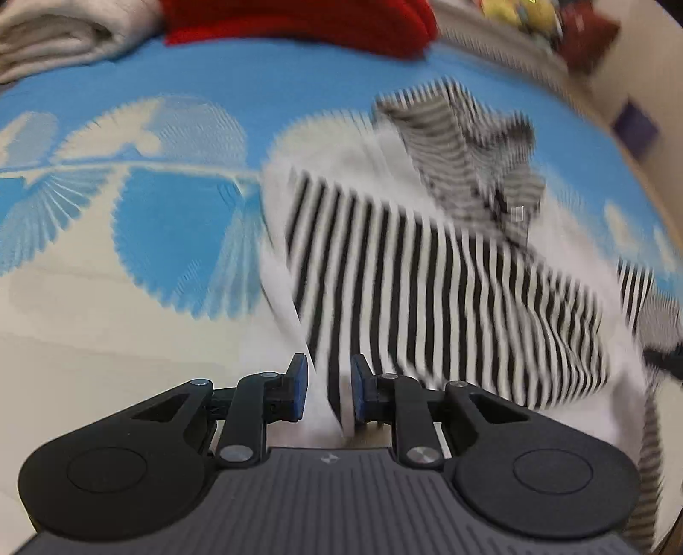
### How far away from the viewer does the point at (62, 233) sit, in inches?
9.6 inches

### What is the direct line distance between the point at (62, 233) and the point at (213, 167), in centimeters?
18.9 centimeters

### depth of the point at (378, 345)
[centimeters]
23.7 centimeters

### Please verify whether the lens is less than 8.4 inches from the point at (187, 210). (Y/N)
N

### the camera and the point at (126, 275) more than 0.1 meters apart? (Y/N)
Y

